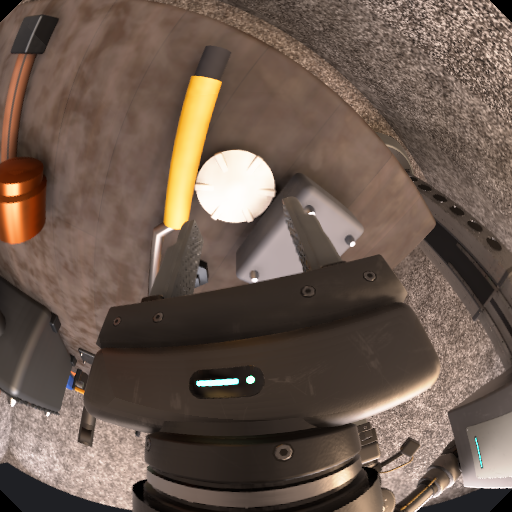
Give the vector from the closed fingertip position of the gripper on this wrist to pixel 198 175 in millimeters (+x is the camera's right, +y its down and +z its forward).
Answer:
(-45, -53, 40)

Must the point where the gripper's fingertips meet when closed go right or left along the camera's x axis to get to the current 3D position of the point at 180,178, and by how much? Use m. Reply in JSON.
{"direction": "left", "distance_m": 0.058}

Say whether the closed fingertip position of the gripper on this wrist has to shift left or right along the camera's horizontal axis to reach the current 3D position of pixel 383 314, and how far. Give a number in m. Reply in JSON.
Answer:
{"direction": "right", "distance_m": 0.045}

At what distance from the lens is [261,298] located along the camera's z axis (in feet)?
0.205

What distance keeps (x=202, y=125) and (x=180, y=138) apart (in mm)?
22

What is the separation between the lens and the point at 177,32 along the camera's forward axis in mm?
101

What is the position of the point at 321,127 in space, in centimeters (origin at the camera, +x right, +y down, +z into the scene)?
(6.6, -12.9, 17.5)

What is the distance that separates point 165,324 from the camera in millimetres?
61

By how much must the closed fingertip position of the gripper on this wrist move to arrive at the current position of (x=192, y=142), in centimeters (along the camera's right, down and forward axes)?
(-4.3, -7.1, 0.6)

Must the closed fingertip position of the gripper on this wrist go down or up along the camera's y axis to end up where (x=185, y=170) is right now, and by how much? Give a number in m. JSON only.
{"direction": "up", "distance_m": 0.051}

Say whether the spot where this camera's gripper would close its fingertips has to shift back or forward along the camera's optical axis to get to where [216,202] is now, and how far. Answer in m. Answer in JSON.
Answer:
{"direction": "forward", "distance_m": 0.057}

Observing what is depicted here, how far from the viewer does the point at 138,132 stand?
162mm

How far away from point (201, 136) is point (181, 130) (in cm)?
1.9

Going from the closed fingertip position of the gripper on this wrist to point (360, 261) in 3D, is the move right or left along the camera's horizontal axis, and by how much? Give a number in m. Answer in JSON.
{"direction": "right", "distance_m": 0.046}

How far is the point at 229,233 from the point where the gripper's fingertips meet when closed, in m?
0.102

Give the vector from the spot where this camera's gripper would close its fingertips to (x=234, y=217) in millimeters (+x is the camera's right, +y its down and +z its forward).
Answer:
(-12, -15, 72)

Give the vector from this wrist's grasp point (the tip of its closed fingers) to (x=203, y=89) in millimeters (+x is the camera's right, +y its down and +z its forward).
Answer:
(-31, -107, -23)

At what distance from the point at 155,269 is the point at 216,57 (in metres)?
0.246

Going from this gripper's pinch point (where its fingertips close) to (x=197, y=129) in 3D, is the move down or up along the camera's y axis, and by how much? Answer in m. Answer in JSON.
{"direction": "up", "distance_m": 0.081}

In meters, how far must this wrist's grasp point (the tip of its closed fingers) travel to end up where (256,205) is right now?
0.070
